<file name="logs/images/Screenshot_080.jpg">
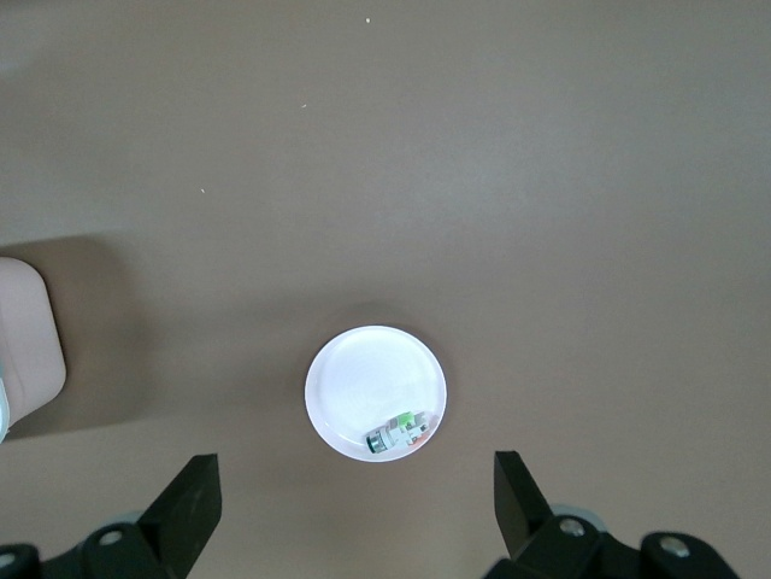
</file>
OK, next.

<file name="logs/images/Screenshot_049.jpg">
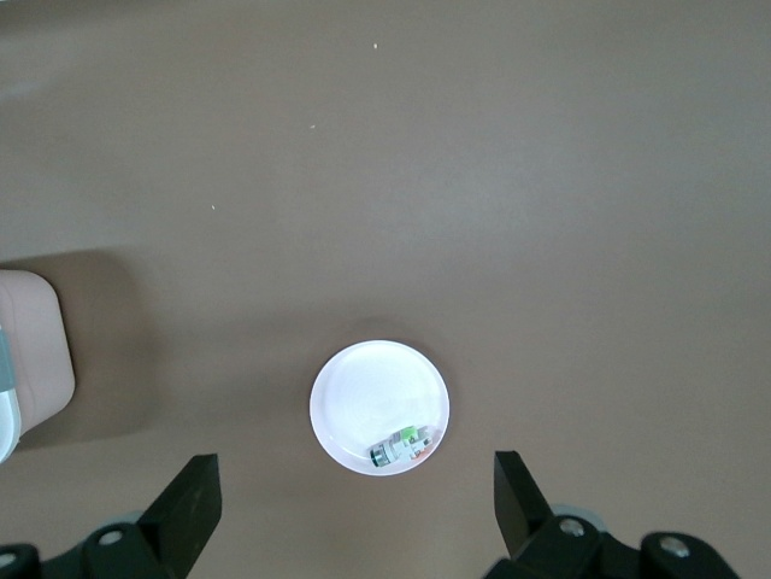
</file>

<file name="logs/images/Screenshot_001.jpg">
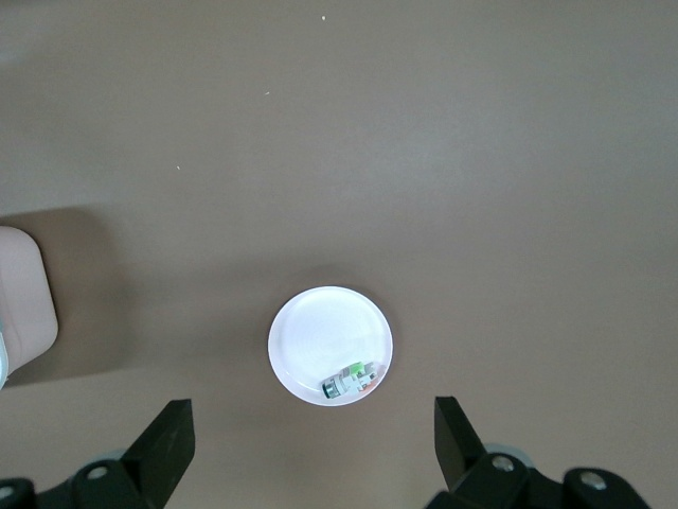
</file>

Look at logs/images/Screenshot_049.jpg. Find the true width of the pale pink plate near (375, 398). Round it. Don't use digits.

Nineteen centimetres

